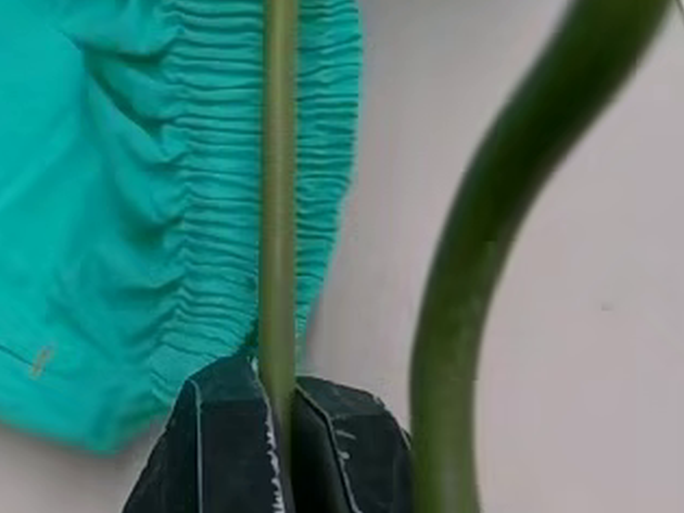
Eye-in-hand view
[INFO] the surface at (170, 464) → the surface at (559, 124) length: 4.0 cm.
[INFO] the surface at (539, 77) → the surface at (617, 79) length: 0.5 cm.
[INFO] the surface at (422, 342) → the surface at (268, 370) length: 2.7 cm.
